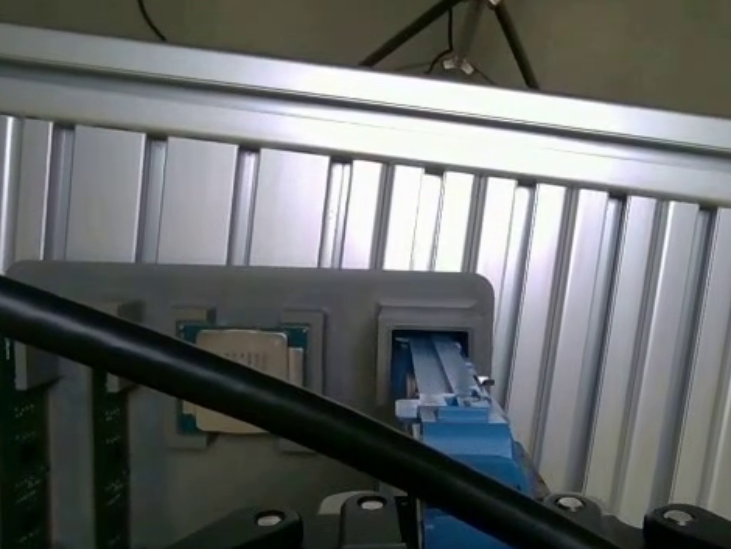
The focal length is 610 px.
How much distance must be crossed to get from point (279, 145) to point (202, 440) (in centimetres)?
12.8

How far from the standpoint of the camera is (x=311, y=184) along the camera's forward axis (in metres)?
0.264

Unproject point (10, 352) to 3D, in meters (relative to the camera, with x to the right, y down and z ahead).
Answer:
(-0.136, 0.030, 0.241)

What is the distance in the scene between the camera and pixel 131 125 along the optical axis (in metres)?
0.267

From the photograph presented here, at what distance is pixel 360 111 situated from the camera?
26.5 cm

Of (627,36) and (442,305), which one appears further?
(627,36)

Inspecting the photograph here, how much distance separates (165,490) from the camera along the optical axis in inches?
10.40

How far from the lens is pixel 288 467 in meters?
0.260

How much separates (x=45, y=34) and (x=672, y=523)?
28.7cm

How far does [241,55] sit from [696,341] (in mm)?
232

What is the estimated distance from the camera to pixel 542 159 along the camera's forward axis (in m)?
0.260

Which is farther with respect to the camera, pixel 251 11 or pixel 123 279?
pixel 251 11

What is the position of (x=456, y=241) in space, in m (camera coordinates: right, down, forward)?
(0.039, -0.014, 0.263)

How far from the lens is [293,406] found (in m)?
0.076

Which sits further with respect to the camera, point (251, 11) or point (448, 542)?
point (251, 11)

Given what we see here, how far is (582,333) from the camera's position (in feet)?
0.857

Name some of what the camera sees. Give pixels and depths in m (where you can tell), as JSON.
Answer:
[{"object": "small square silver chip", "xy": [240, 347], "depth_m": 0.246}, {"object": "black cable", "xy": [220, 392]}]

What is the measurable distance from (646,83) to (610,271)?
0.994 metres
